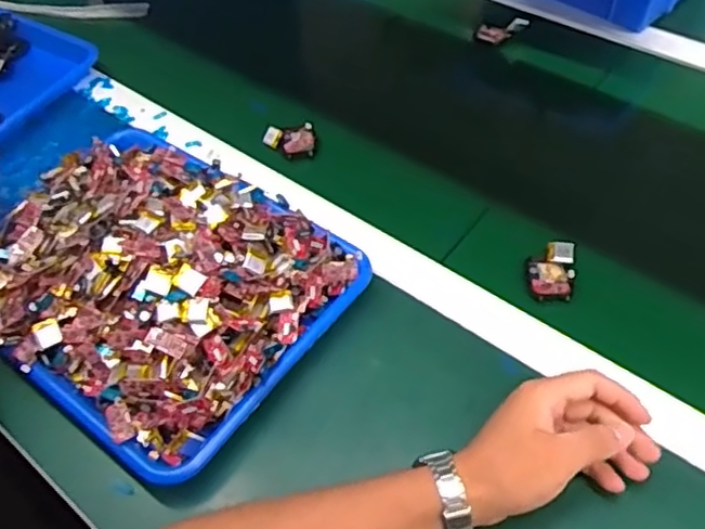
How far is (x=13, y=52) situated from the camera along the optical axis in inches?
32.21

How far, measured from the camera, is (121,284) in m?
0.526

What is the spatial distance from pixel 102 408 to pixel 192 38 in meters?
1.110

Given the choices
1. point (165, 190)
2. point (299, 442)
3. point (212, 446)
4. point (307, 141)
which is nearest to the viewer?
point (212, 446)

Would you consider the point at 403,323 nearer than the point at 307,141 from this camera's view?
Yes

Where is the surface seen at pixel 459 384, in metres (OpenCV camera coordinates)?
(0.090, 0.101, 0.583)

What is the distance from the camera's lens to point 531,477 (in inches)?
16.37

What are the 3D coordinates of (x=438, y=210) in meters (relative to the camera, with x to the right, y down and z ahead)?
(0.080, -0.050, 0.642)

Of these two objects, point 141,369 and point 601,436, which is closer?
point 601,436

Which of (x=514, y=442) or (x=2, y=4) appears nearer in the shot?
(x=514, y=442)

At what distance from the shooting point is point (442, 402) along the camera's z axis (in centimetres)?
57.7

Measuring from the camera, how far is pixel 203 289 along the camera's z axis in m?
0.521

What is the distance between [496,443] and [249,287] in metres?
0.221

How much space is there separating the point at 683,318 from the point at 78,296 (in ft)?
1.601

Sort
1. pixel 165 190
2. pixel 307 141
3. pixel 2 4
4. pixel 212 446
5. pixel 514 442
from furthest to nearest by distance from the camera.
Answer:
pixel 2 4, pixel 307 141, pixel 165 190, pixel 212 446, pixel 514 442

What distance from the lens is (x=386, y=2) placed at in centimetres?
106.6

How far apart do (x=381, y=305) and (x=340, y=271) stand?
4.5 centimetres

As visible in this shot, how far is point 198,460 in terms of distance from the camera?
480 mm

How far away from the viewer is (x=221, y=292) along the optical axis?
52.6 centimetres

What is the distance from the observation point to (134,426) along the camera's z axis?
489 mm

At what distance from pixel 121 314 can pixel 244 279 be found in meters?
0.098

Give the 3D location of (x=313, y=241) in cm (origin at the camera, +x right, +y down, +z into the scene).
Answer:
(-3.3, -2.0, 58.2)

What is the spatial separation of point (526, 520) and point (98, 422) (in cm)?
31.1
